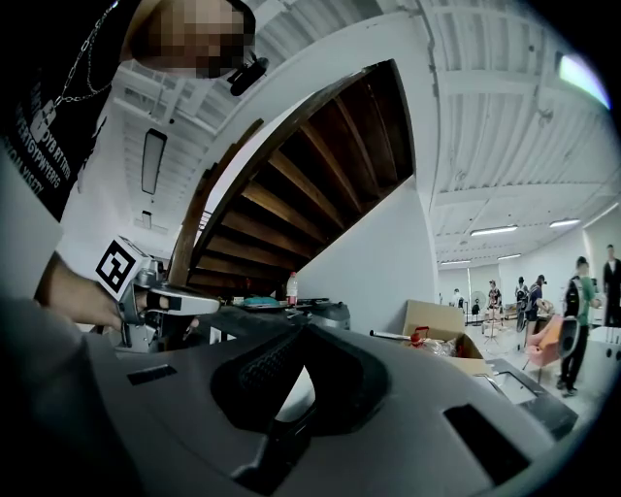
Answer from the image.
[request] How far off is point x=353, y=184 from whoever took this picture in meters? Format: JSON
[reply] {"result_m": 1.39}
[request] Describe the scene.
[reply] A fisheye view shows a large white room with a dark wooden staircase rising overhead. A person in a dark printed top with chain necklaces leans in on the left, next to a device bearing a black-and-white square marker. On the right are an open cardboard box, an orange chair and several standing figures in the background.
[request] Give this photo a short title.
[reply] Workspace beneath a wooden staircase
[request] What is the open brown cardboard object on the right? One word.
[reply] Box
